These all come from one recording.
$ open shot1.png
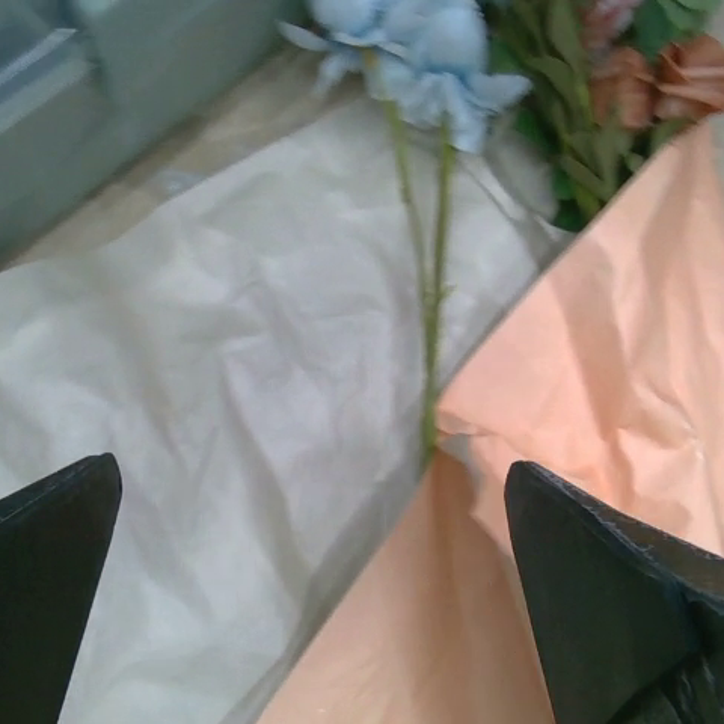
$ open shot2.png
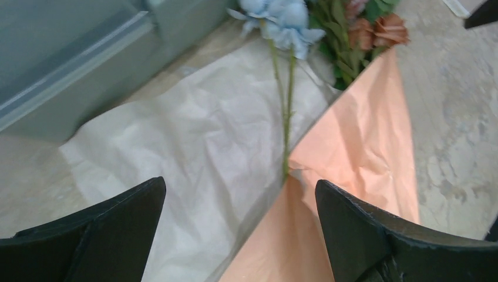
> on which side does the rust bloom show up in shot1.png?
right
